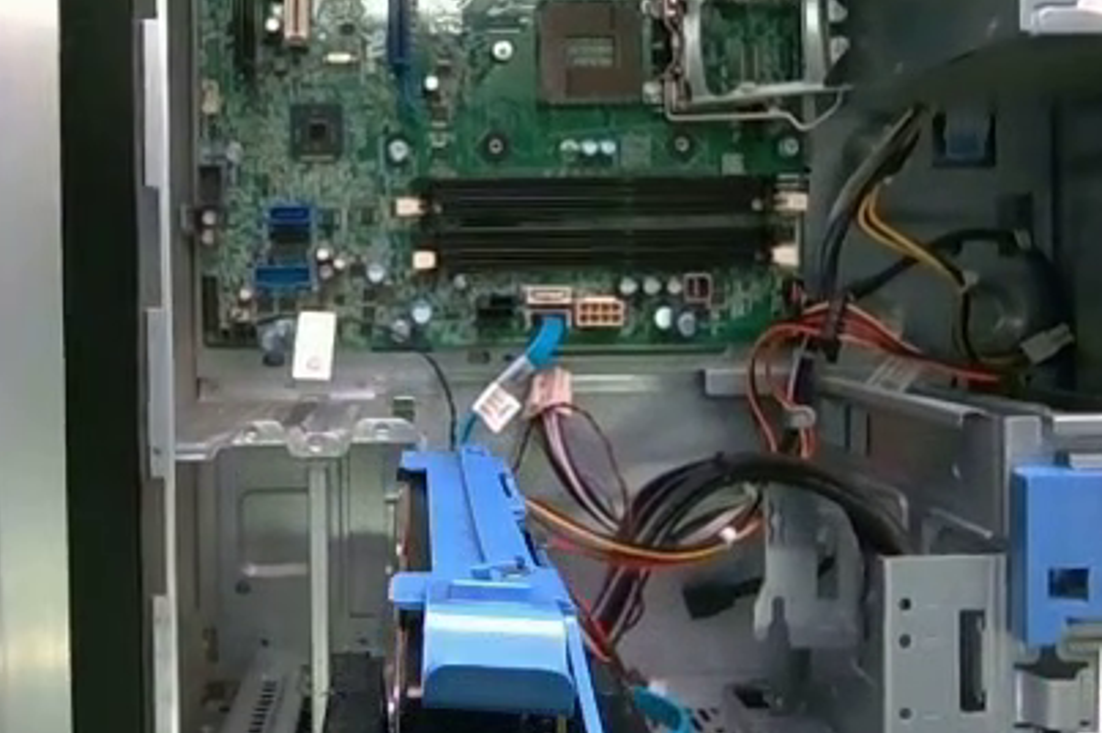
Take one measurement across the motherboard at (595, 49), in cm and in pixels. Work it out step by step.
Physical size ≈ 24.4 cm
Endpoints: (199, 47), (822, 51)
Size in pixels = sqrt((822 - 199)^2 + (51 - 47)^2) = 623 px
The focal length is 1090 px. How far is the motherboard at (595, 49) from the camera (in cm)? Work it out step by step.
Distance from the camera = focal length * physical size / size in pixels = 1090 * 24.4 / 623 = 42.7 cm
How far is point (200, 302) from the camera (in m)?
0.43
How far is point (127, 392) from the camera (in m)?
0.28
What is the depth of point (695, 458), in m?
0.45
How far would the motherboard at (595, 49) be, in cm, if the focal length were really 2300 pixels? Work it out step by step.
Distance from the camera = focal length * physical size / size in pixels = 2300 * 24.4 / 623 = 90.1 cm
